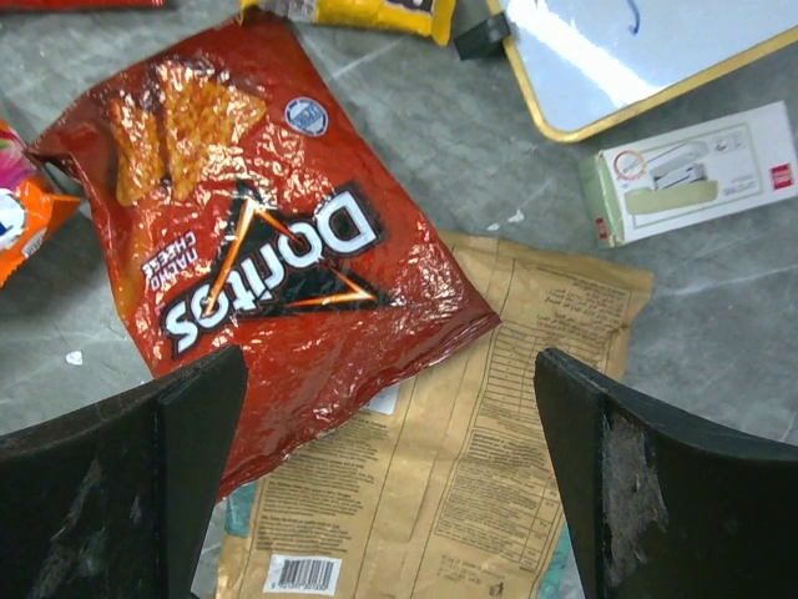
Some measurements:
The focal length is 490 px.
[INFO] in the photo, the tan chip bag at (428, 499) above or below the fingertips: Below.
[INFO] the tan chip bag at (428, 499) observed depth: 30.1 cm.
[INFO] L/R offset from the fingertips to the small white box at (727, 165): 18.1 cm to the right.
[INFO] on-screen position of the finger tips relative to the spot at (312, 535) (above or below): Above.
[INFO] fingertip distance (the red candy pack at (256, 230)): 14.4 cm.
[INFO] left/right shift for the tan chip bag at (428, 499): 1.5 cm to the right.
